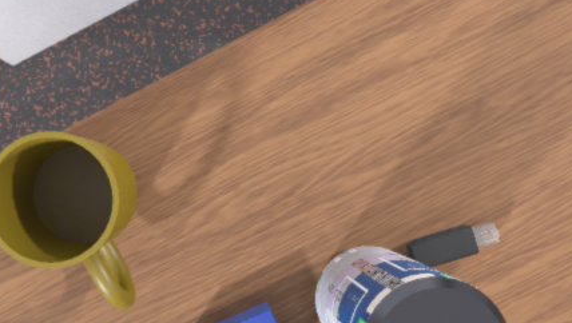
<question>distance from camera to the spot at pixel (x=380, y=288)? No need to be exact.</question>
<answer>0.29 metres</answer>
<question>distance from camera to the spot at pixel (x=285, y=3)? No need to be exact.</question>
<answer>1.34 metres</answer>
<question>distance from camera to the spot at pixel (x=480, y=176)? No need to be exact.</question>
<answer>0.41 metres</answer>
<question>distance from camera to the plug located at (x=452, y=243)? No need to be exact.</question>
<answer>0.40 metres</answer>
